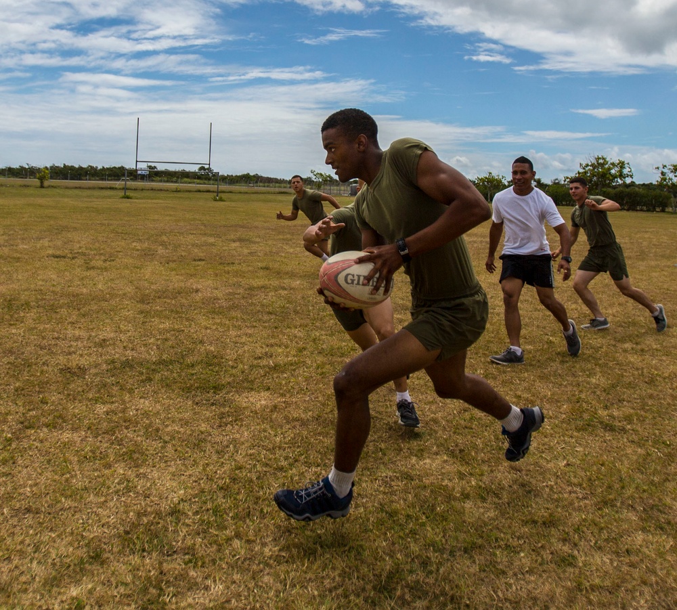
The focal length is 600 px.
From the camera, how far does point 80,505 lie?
3547 millimetres

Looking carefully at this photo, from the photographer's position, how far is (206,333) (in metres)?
7.51

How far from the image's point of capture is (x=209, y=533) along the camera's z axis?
3.32 metres

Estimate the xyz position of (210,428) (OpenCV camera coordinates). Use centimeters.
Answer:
(-100, 97, 471)

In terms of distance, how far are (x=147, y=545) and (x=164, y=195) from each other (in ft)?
167

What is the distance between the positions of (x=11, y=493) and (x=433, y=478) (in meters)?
2.66

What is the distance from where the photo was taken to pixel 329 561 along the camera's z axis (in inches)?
123

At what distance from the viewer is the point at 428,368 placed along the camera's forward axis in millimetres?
3605

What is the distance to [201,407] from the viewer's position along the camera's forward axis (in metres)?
5.13

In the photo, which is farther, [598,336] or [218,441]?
[598,336]

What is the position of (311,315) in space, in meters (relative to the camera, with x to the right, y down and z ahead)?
(-0.40, 0.16, 8.73)

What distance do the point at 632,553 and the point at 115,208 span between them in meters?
30.7

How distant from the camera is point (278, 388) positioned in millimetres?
5680

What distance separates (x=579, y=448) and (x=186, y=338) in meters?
4.58

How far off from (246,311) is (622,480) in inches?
232

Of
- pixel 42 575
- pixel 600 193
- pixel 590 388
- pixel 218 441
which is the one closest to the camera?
pixel 42 575

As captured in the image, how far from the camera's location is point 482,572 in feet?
10.1

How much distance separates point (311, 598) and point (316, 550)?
0.39m

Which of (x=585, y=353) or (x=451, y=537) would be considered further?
(x=585, y=353)

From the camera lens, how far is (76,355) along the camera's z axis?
642cm

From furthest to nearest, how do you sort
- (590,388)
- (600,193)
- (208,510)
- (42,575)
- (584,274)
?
(600,193) > (584,274) > (590,388) > (208,510) > (42,575)

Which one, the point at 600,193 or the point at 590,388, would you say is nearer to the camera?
the point at 590,388

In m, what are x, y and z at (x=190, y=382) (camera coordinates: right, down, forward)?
(-1.42, 0.75, 5.73)
